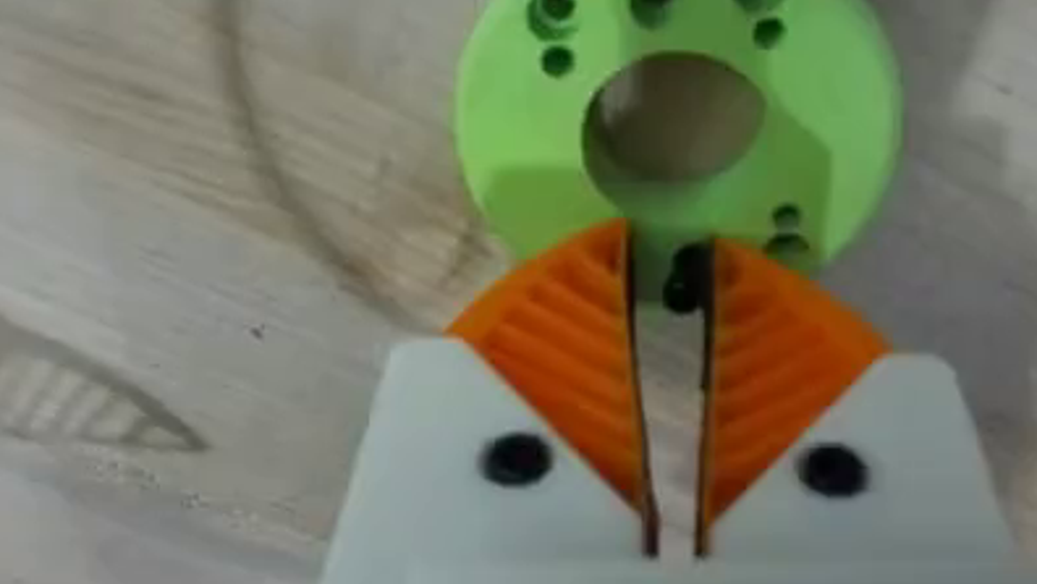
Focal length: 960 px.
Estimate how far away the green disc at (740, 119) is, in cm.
18.7
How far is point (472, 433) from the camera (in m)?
0.144
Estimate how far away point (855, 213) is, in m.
0.195
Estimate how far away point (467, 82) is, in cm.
18.3
